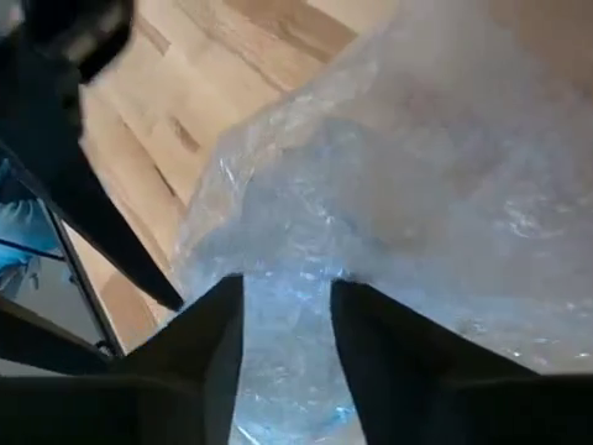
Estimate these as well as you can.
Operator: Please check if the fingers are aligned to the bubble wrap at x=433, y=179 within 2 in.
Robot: no
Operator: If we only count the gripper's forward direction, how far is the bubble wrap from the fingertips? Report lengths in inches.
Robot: ~4.9 in
